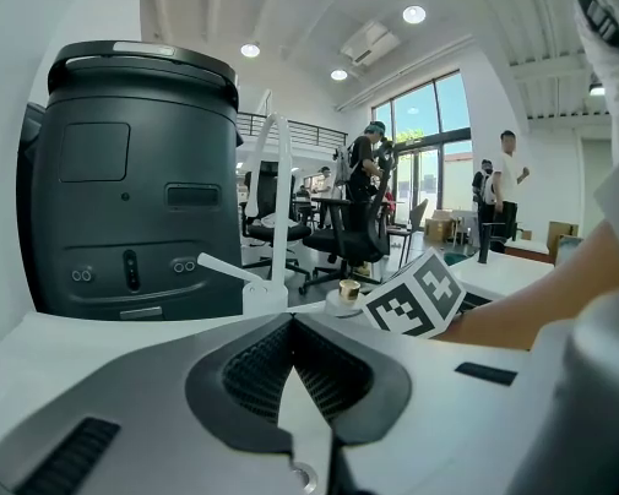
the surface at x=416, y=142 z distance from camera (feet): 13.7
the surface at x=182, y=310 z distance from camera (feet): 1.2
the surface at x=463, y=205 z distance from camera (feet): 11.7
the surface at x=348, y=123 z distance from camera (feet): 18.7
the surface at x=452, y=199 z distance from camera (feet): 12.4
